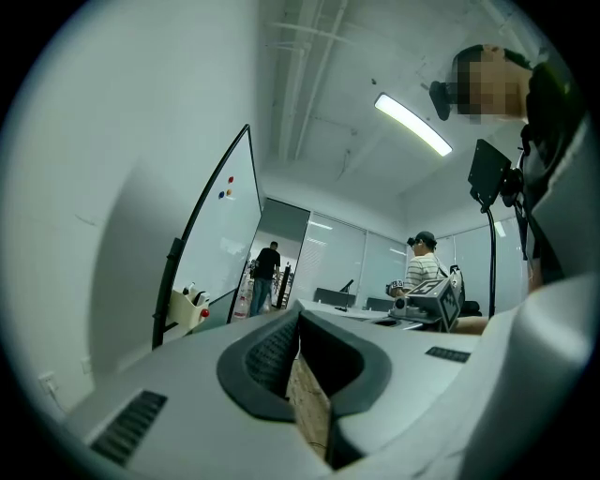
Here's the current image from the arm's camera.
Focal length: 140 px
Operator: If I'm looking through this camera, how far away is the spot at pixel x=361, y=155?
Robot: 2.03 m
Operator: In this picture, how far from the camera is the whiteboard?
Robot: 0.67 m
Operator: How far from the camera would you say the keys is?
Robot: I don't see any keys in this image.
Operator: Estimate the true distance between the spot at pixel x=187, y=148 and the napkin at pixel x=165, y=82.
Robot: No napkin in view, so I can't say.
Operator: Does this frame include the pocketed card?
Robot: no
